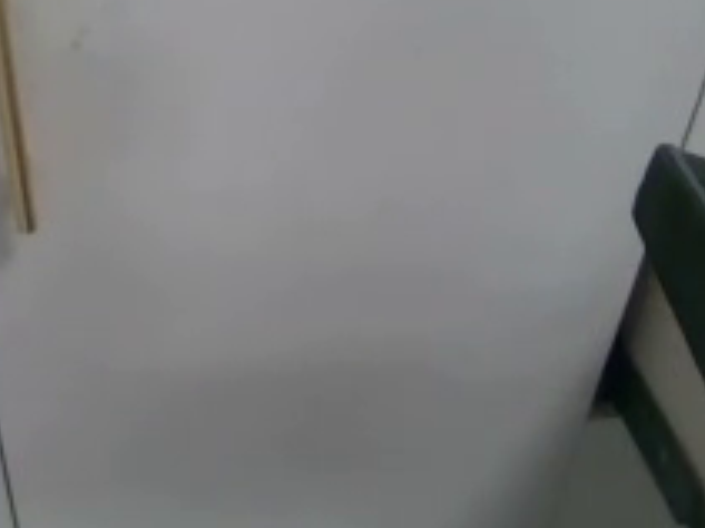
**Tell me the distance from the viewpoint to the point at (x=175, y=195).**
555 mm

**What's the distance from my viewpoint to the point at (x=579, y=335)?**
717 mm

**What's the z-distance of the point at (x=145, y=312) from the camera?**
609 mm

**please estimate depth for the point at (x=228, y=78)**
513 mm

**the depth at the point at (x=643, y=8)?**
550 mm

